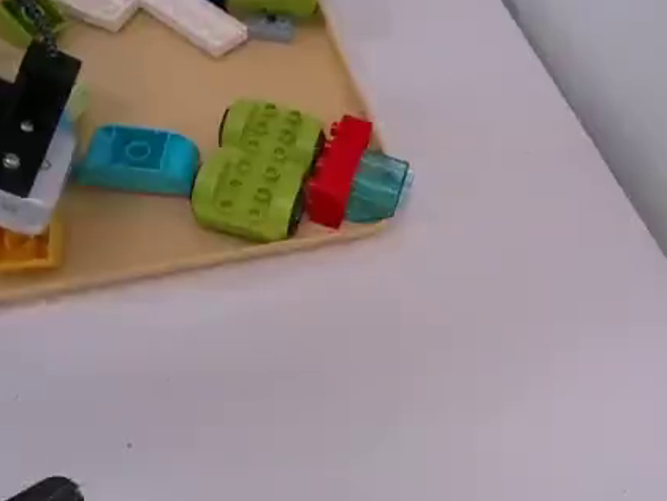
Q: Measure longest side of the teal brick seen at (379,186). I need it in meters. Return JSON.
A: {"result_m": 0.042}
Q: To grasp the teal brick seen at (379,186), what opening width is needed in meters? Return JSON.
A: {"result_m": 0.030}
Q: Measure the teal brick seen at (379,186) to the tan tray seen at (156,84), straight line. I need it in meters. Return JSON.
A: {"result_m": 0.172}
